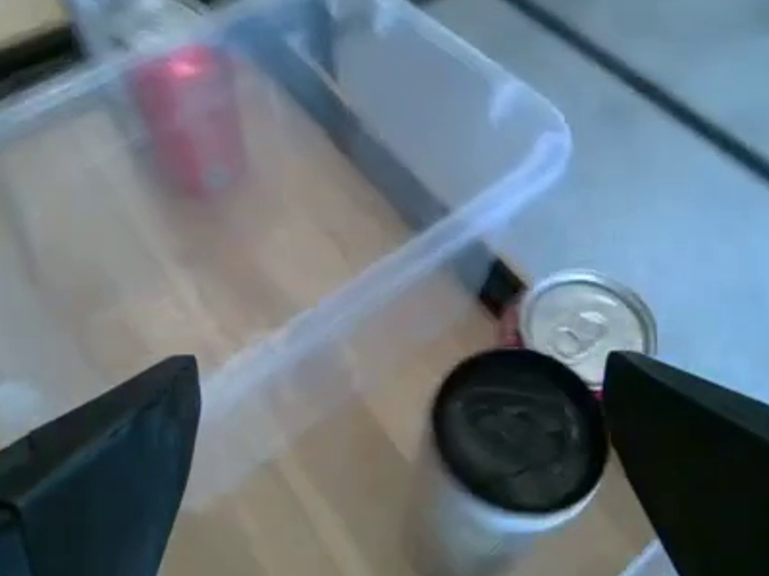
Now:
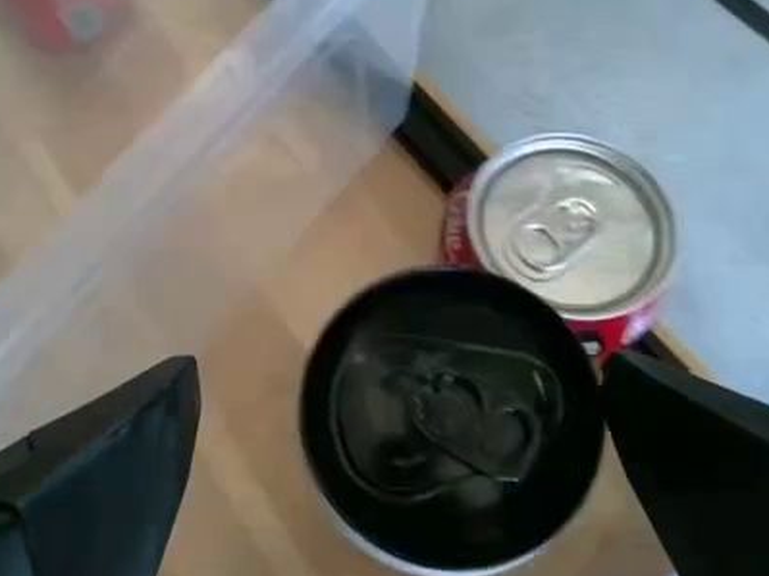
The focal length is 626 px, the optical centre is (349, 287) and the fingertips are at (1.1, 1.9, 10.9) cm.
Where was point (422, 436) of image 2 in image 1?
[495, 448]
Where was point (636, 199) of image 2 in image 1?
[632, 314]
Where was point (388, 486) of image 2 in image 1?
[473, 476]
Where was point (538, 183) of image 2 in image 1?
[566, 302]
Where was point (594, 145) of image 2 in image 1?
[603, 278]
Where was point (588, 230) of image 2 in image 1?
[600, 332]
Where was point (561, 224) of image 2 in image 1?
[582, 328]
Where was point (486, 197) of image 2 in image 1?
[532, 309]
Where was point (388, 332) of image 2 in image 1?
[476, 389]
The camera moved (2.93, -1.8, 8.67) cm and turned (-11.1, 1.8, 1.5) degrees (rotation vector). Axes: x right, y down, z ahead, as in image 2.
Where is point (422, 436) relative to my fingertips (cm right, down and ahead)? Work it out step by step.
In image 1: (495, 448)
Lens distortion: small
Corrected for the turn = (495, 448) rotated by (11.1, -1.8, -1.5) degrees = (473, 319)
Parallax in y = 319 − 436 = -117 px
Pixels from centre = 319 − 287 = 32 px
Depth = (focal length × move down − pixels from centre × move ahead) ÷ parallax = (626 × (-1.8) − 32 × 8.67) ÷ (-117) = (-1126.8 − 277.44) ÷ (-117) = -1404.24 ÷ (-117) = 12.0 cm
Right of the camera = (x − centre x) × depth ÷ focal length = (422 − 349) × 12.0 ÷ 626 = 1.4 cm
Down from the camera = (y − centre y) × depth ÷ focal length = (436 − 287) × 12.0 ÷ 626 = 2.9 cm
Offset = (right, down, depth) − fingertips = (1.4, 2.9, 12.0) − (1.1, 1.9, 10.9) = (0.3, 1.0, 1.1) cm
If I closed now, would that point be between the fingertips? maybe
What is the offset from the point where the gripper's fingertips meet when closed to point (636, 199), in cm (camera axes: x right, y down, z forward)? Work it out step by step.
In image 1: (632, 314)
Lens distortion: small
Corrected for the turn = (632, 314) rotated by (11.1, -1.8, -1.5) degrees = (611, 185)
Parallax in x = 611 − 636 = -25 px
Pixels from centre = 611 − 349 = 262 px
Depth = (focal length × move right − pixels from centre × move ahead) ÷ parallax = (626 × 2.93 − 262 × 8.67) ÷ (-25) = (1834.18 − 2271.54) ÷ (-25) = -437.36 ÷ (-25) = 17.5 cm
Right of the camera = (x − centre x) × depth ÷ focal length = (636 − 349) × 17.5 ÷ 626 = 8.0 cm
Down from the camera = (y − centre y) × depth ÷ focal length = (199 − 287) × 17.5 ÷ 626 = -2.5 cm
Offset = (right, down, depth) − fingertips = (8.0, -2.5, 17.5) − (1.1, 1.9, 10.9) = (6.9, -4.4, 6.6) cm
If I closed now, would that point be between the fingertips? no
